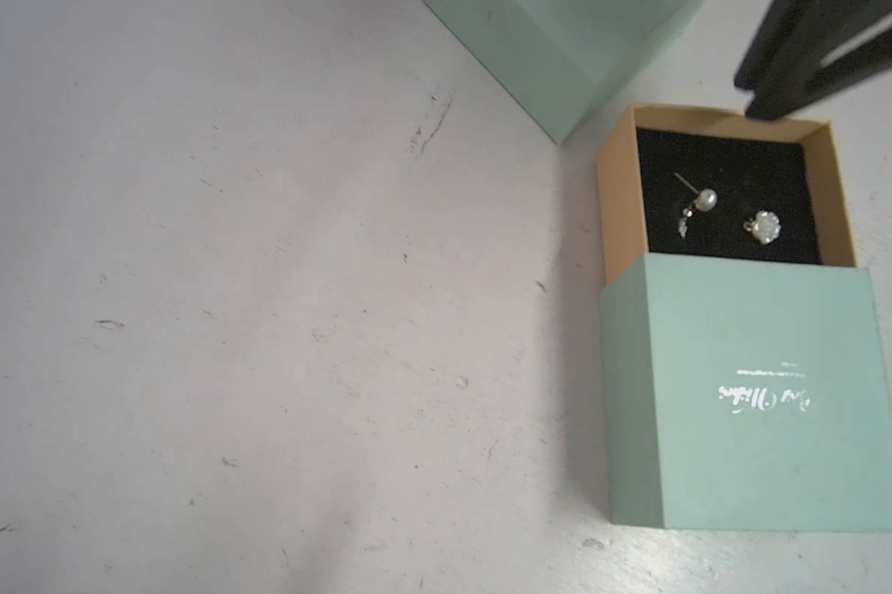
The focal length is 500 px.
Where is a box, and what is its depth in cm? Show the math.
Pixel: (744, 369)
Edge pixels: (737, 114), (760, 529)
Apparent size = sqrt((760 - 737)**2 + (529 - 114)**2) = 416 px
True size ~ 15.3 cm
Distance from the camera = focal length * true size / apparent size = 500 * 15.3 / 416 = 18.4 cm
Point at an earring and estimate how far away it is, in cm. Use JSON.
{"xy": [764, 225], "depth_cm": 20.0}
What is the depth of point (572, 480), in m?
0.19
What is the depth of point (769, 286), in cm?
17.6
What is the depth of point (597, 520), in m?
0.19
